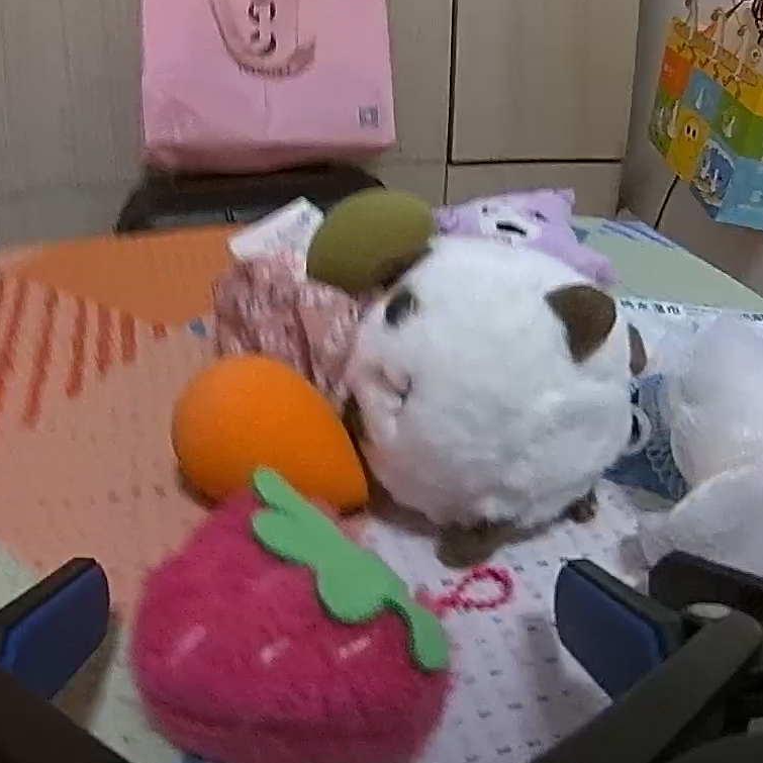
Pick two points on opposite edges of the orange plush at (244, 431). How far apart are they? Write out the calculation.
Physical size ≈ 4.6 cm
Opposite edges: (172, 427), (349, 437)
Size in pixels = sqrt((349 - 172)^2 + (437 - 427)^2) = 177 px
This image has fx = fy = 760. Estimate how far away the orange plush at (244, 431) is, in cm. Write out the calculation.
Distance = focal length * physical size / size in pixels = 760 * 4.6 / 177 = 19.8 cm
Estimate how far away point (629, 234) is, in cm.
41.9
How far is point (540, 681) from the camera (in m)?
0.151
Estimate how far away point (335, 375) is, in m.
0.220
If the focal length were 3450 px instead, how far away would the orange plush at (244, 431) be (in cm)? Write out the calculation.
Distance = focal length * physical size / size in pixels = 3450 * 4.6 / 177 = 89.7 cm
